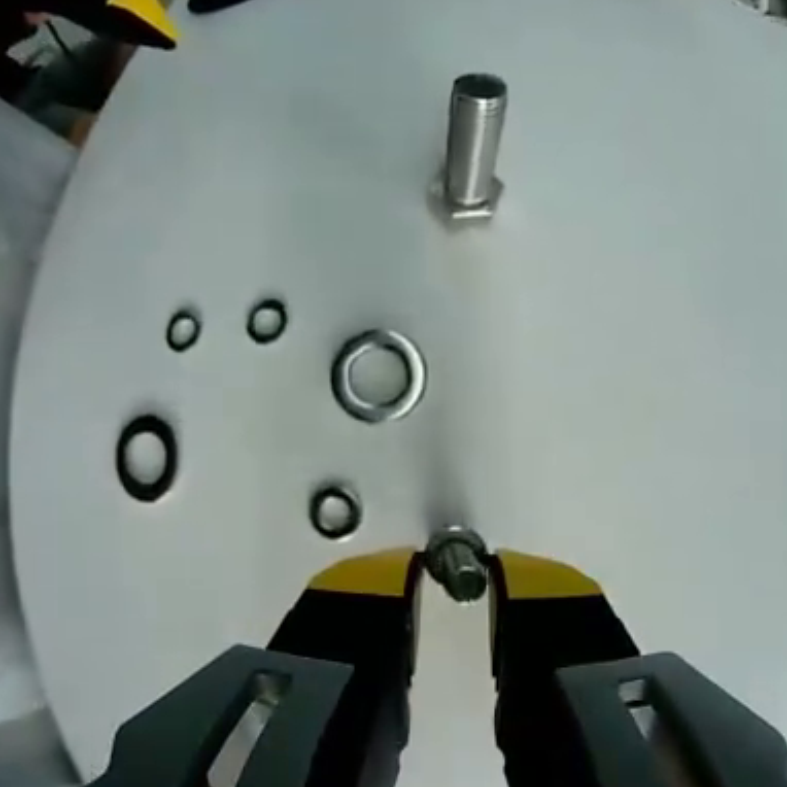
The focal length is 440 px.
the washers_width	3.4 centimetres
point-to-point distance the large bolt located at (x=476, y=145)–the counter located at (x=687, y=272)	11.4 centimetres
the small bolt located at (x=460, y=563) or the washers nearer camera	The small bolt
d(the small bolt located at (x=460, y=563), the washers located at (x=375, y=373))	7.5 centimetres
